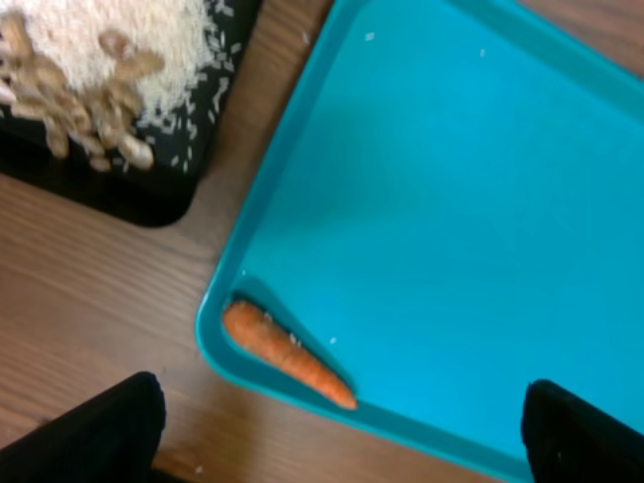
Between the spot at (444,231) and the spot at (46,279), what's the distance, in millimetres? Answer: About 278mm.
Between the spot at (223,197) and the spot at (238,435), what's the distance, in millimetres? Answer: About 200mm.
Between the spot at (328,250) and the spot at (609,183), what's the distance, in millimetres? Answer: About 198mm.
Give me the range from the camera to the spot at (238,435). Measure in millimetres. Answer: Close to 360mm.
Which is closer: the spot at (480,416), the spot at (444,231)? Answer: Pretty sure it's the spot at (444,231).
